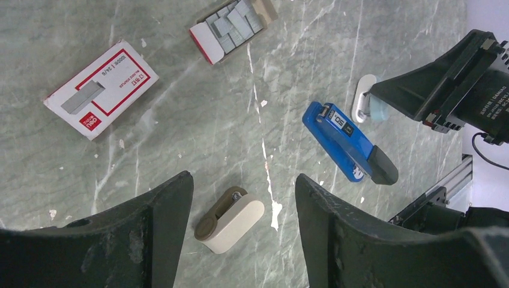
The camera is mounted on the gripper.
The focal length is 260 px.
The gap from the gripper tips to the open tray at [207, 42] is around 13.1 centimetres.
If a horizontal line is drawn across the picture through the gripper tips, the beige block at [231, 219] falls below it.
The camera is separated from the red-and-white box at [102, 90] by 18.1 centimetres.
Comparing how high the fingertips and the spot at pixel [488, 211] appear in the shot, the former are higher.
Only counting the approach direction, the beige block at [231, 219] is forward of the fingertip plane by 1.4 centimetres.
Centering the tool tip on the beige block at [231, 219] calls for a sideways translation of 1.4 centimetres to the left.
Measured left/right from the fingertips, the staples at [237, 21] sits 1.1 centimetres to the left.
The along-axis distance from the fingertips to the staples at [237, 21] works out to 16.0 centimetres.
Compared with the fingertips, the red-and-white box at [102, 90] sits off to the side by 10.1 centimetres to the left.
